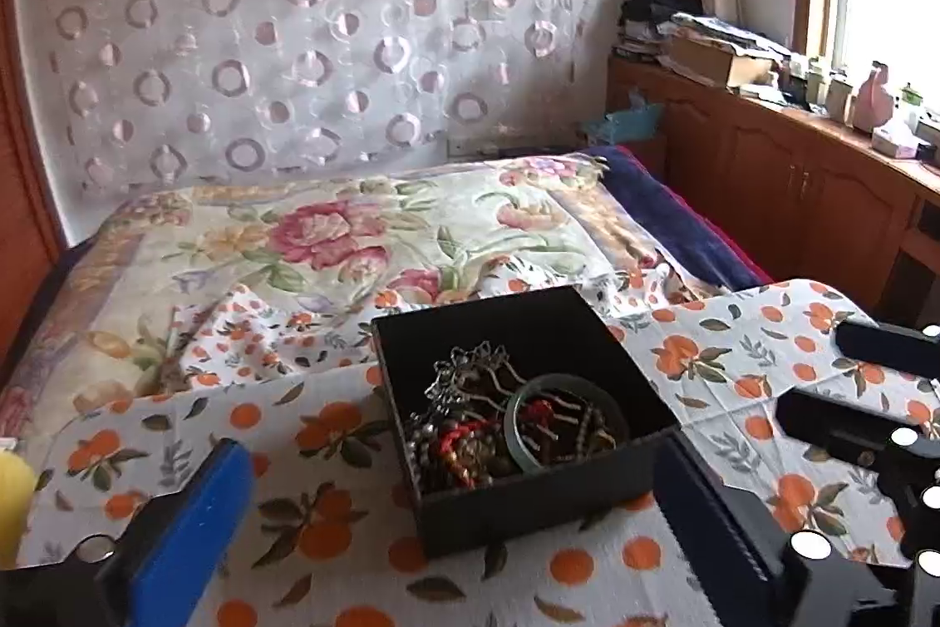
How wide is the black box at (548, 330) from the gripper's point of view in cm? Digits only.
13.9
What is the distance between the camera and the floral bedspread at (184, 285) in cm? Digits only.
91.4
